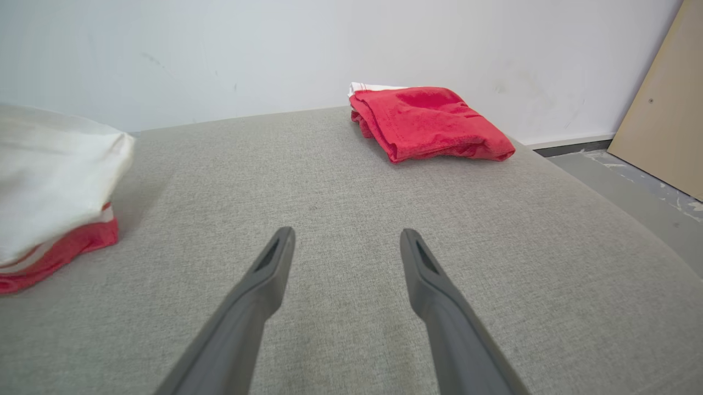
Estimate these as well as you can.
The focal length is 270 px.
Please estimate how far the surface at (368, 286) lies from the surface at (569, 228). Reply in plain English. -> The direct distance between the surface at (368, 286) and the surface at (569, 228) works out to 0.178m.
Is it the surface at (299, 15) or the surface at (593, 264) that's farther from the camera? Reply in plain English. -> Comparing how far the surface at (299, 15) and the surface at (593, 264) are from the camera, the farther is the surface at (299, 15).
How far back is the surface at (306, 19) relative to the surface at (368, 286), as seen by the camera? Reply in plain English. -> The distance from the camera to the surface at (306, 19) exceeds that to the surface at (368, 286) by 0.417m.
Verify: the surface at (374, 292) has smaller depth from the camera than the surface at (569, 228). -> yes
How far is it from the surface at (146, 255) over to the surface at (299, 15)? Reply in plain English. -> The distance from the surface at (146, 255) to the surface at (299, 15) is 0.597m.
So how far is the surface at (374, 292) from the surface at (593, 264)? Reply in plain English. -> The estimated distance from the surface at (593, 264) to the surface at (374, 292) is 0.165m.
